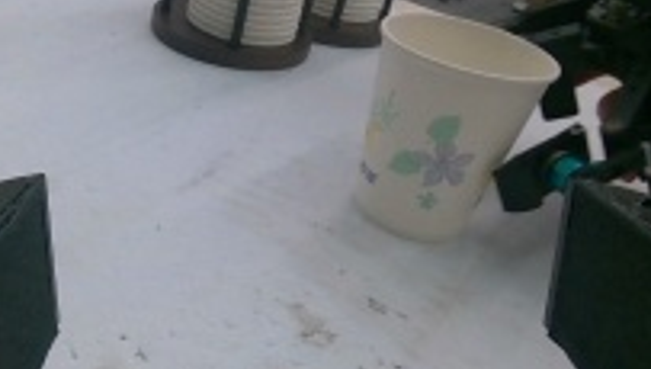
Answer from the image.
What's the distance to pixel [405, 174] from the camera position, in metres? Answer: ~0.29 m
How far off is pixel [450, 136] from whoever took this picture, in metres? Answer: ~0.28 m
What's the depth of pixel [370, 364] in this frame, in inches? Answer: ~9 in
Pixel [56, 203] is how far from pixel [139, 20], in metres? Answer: ~0.23 m
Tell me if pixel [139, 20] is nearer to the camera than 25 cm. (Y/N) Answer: N
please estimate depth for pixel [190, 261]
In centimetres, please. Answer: ~26 cm
